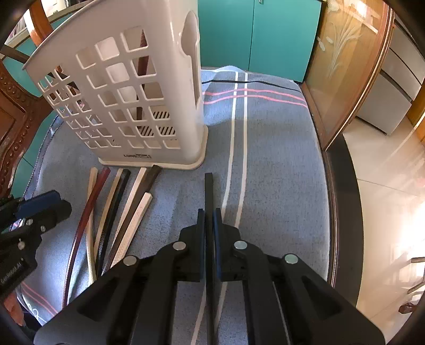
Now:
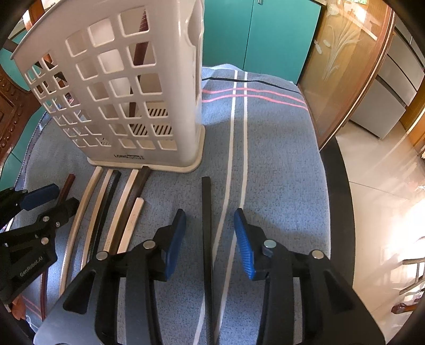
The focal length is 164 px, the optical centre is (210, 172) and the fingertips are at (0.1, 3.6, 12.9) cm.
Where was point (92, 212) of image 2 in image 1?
[103, 208]
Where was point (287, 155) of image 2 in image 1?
[285, 151]
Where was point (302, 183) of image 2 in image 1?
[300, 177]
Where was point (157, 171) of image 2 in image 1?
[164, 169]
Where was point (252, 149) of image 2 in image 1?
[251, 145]
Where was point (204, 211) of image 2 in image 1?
[206, 205]
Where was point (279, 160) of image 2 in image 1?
[277, 155]
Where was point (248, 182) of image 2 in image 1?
[248, 175]
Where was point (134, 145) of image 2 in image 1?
[142, 145]
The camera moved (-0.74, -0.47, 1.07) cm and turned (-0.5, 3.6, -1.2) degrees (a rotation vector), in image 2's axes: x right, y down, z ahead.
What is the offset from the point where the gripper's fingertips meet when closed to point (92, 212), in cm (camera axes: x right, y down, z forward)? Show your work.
Match in image 1: (103, 208)
Lens distortion: too large to triangulate
Depth by eye ≈ 12.1 cm
Right of the camera ≈ -11.1 cm
Down from the camera ≈ 3.8 cm
From the fingertips = (right, down, depth) − fingertips = (-11.1, 3.8, 12.1) − (0.1, 3.6, 12.9) = (-11.2, 0.2, -0.8) cm
Between the fingers? no
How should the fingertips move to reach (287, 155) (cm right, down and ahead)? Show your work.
Match in image 1: (285, 151)
Lens distortion: small
Corrected for the turn = (285, 151) rotated by (0.5, -3.6, 1.2) degrees = (273, 152)
Shift in x = 273 − 287 = -14 px
Pixels from centre = 273 − 210 = 63 px
Depth = (focal length × move right − pixels from centre × move ahead) ÷ shift = (164 × (-0.74) − 63 × 1.07) ÷ (-14) = (-121.36 − 67.41) ÷ (-14) = -188.77 ÷ (-14) = 13.5 cm
Right of the camera ≈ 7.0 cm
Down from the camera ≈ -1.5 cm
From the fingertips = (right, down, depth) − fingertips = (7.0, -1.5, 13.5) − (0.1, 3.6, 12.9) = (6.9, -5.1, 0.6) cm
Between the fingers? no
